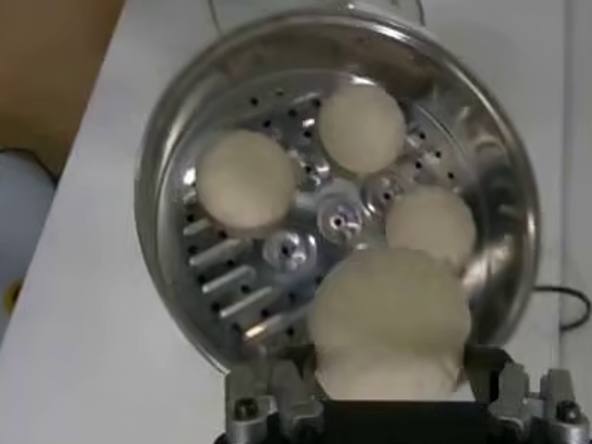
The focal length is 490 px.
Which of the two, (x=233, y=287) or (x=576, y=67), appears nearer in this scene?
(x=233, y=287)

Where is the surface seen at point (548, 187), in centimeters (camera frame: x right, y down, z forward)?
(34.1, -4.7, 61.6)

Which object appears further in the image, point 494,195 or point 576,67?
point 576,67

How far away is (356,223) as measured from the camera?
15.94 inches

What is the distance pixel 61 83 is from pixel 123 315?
42.70 inches

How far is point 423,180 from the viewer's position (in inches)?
16.61

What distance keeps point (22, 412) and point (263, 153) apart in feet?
1.078

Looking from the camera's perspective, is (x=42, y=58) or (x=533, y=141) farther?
(x=42, y=58)

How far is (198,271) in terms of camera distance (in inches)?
15.23

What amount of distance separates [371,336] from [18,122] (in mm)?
1371

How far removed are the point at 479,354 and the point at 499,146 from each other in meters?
0.225

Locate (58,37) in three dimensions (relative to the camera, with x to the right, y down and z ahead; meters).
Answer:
(-0.627, -0.492, 1.424)

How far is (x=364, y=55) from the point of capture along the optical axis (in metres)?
0.421

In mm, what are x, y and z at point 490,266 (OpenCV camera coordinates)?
(154, 35, 366)

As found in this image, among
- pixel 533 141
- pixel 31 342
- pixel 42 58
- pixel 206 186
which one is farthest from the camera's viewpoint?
pixel 42 58

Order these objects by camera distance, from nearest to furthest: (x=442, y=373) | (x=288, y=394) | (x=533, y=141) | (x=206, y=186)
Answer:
(x=288, y=394) → (x=442, y=373) → (x=206, y=186) → (x=533, y=141)

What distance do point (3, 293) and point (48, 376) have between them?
0.610 metres

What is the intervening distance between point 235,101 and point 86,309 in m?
0.252

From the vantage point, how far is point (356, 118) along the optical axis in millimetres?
390

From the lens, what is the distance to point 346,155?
401 millimetres

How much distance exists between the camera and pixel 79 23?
1440 millimetres

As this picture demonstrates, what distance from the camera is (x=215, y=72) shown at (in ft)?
1.245

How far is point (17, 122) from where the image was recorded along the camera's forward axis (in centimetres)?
134.3
